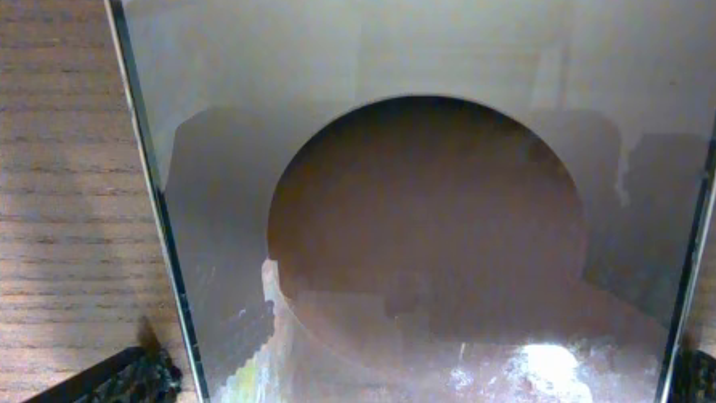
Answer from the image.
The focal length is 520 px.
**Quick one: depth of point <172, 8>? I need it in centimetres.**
About 6.7 centimetres.

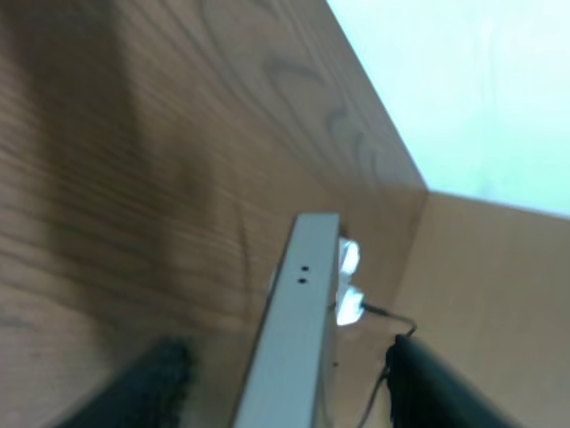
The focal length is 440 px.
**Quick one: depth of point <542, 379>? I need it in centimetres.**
About 79.6 centimetres.

